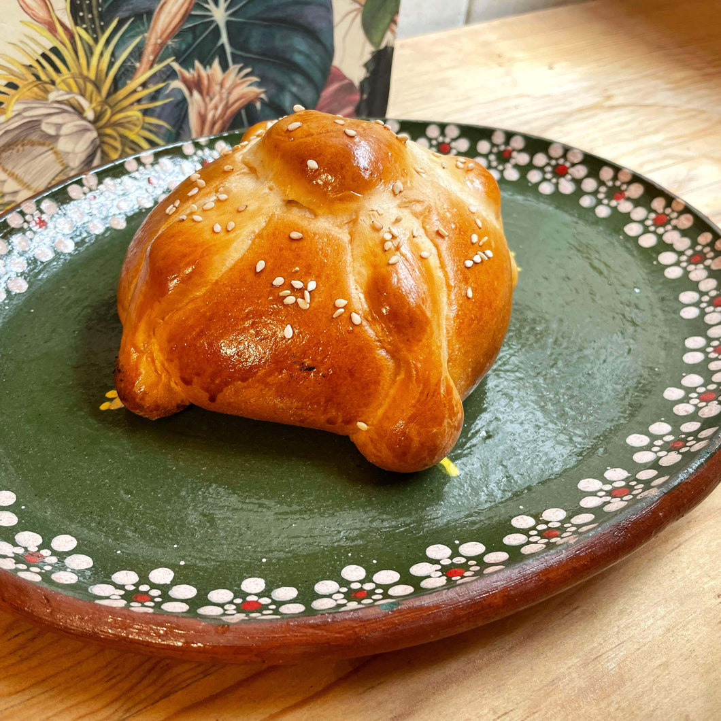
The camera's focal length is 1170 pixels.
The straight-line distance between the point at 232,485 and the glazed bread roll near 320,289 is 6.1 cm.
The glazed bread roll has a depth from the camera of 33.4 cm.
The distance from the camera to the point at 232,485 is 33.5 cm.
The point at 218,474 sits 33.8 cm from the camera.
